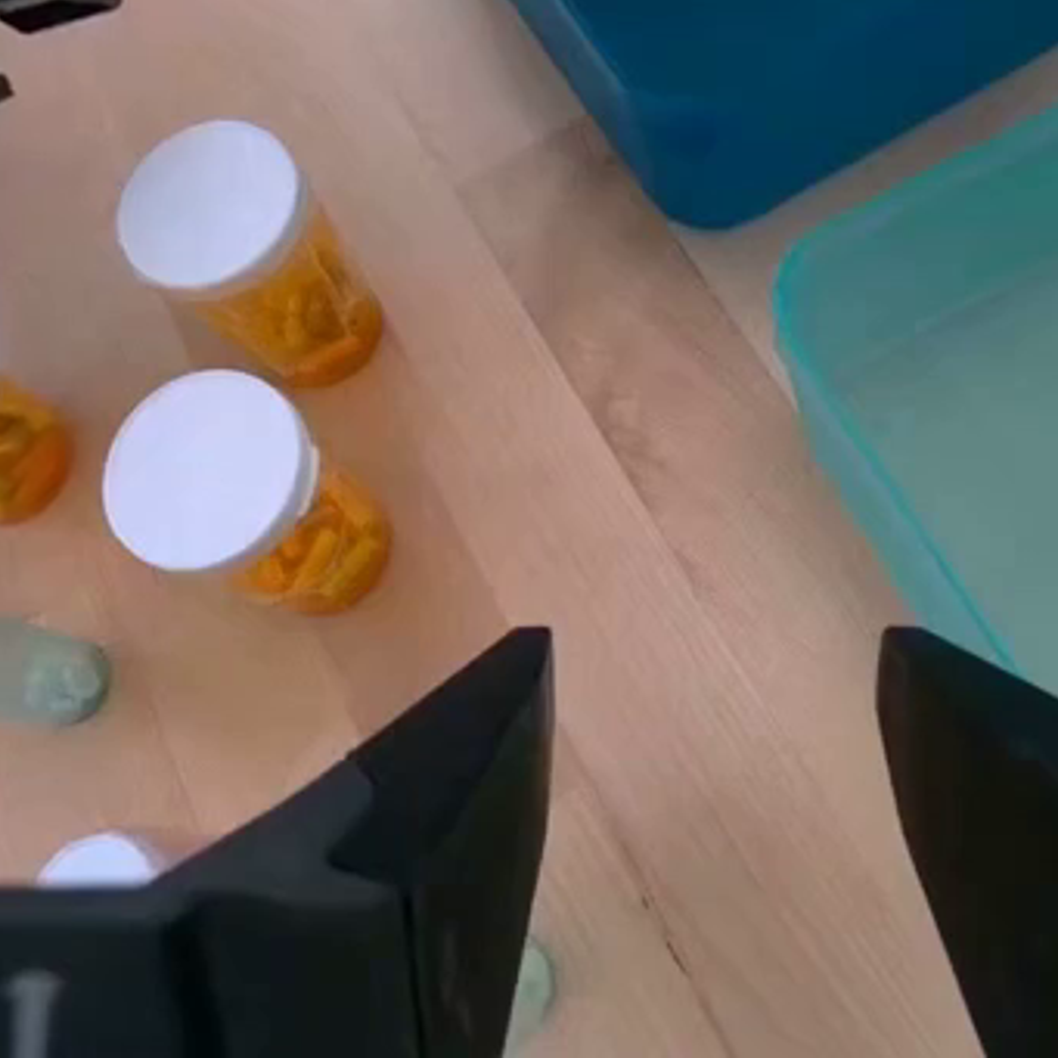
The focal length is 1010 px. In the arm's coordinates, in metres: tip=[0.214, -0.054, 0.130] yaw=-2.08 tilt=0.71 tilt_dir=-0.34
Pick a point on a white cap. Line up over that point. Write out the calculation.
White cap: pixel (215, 463)
Spot straight below the gripper: (746, 772)
Offset right in the picture: about -0.102 m
Offset up in the picture: about 0.056 m
Picture right, in the arm's axes = (cos(yaw), sin(yaw)) = (cos(-2.08), sin(-2.08)) = (-0.487, -0.873)
Picture up, in the arm's axes = (-sin(yaw), cos(yaw)) = (0.873, -0.487)
Move = offset right * picture right + offset up * picture up = -0.102 * (-0.487, -0.873) + 0.056 * (0.873, -0.487) = (0.099, 0.062) m
New position = tip + move = (0.214, -0.054) + (0.099, 0.062) = (0.313, 0.008) m
Distance to move = sqrt(0.099^2 + 0.062^2) = 0.117 m
Lined up before the move (within 0.02 m)? 0.117 >= 0.02, so no
